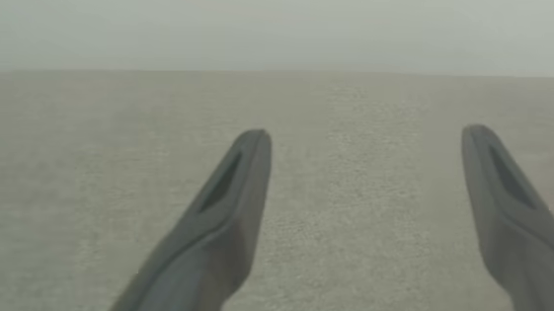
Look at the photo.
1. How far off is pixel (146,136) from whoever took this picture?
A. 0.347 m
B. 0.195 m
A
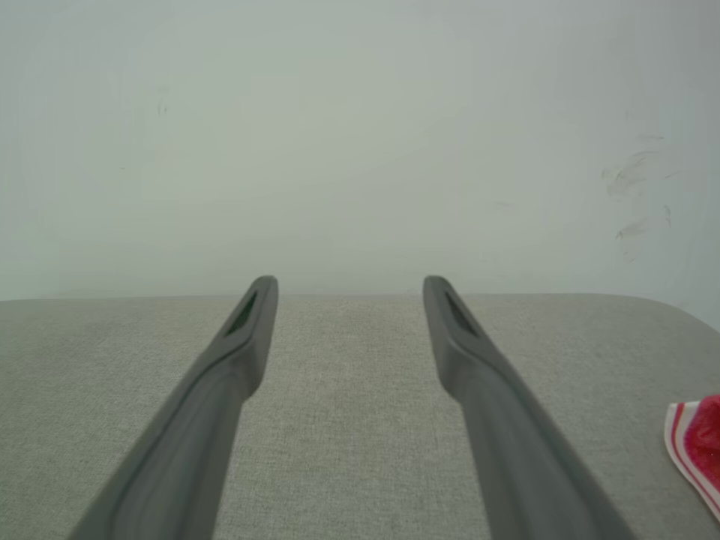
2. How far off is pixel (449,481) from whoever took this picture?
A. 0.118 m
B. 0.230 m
B
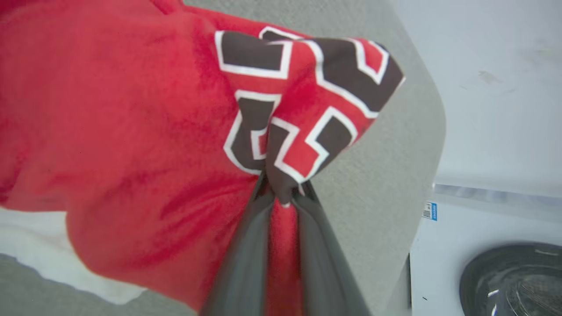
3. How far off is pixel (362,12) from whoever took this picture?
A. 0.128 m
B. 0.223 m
B
